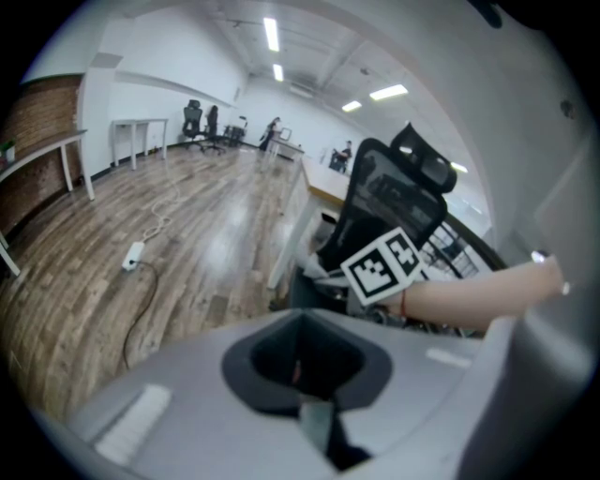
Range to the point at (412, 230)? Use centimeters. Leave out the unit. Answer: 51.5
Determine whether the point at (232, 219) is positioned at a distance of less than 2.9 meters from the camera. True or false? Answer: True.
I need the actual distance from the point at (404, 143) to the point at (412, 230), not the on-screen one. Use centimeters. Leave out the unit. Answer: 34.9
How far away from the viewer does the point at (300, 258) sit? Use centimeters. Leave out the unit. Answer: 31.3
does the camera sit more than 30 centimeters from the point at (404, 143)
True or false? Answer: True.
